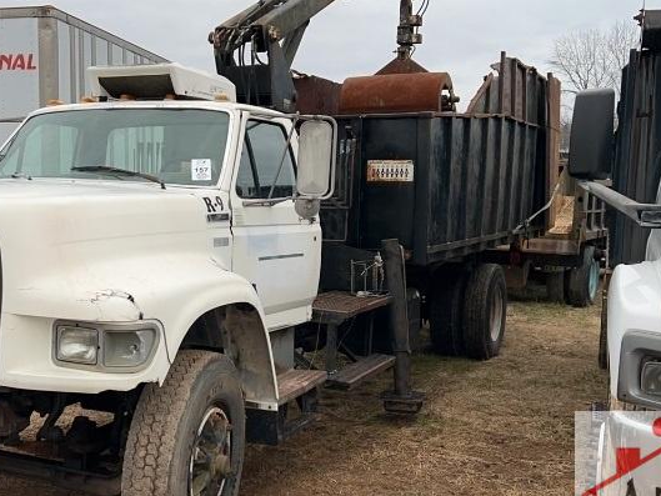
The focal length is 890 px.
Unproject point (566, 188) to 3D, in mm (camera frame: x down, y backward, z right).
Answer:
(-938, -14593, 3695)

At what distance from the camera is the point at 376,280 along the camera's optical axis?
22.2 feet

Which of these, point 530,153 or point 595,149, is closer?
point 595,149

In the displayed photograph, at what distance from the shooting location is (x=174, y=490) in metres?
3.59

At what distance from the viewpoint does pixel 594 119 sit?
5.25 meters

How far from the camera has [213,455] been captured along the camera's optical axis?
4020 mm

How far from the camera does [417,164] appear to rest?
7057 mm

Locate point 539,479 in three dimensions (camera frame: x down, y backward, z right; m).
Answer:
(1.39, -5.44, 1.24)

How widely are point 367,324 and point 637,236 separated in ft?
6.38

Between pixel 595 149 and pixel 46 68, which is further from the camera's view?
pixel 46 68

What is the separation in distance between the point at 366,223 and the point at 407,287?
819mm

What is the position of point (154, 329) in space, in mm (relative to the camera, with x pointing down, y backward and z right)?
(322, -3460, -699)

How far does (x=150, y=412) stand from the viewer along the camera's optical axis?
3.67 m

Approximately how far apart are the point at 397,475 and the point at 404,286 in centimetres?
154

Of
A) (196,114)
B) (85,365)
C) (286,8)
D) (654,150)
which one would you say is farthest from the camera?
(286,8)

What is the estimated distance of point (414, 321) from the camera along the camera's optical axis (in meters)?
7.90

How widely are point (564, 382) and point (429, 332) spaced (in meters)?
1.60

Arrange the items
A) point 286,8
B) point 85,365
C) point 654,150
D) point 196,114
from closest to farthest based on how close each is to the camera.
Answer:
1. point 85,365
2. point 196,114
3. point 654,150
4. point 286,8

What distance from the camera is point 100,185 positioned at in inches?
176

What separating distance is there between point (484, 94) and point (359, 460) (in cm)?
408

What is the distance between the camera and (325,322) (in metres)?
5.80

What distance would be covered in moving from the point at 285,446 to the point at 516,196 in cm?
500

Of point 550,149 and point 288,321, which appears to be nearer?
point 288,321
